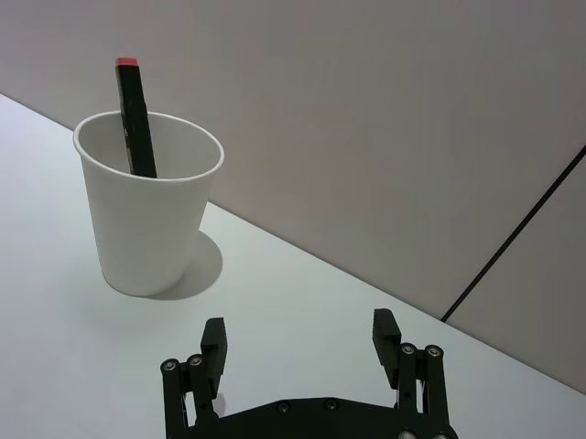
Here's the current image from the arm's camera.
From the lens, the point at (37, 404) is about 8 inches away.
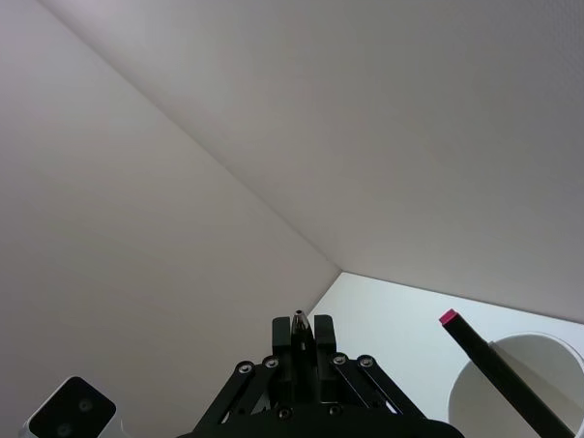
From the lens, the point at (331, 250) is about 32 inches away.
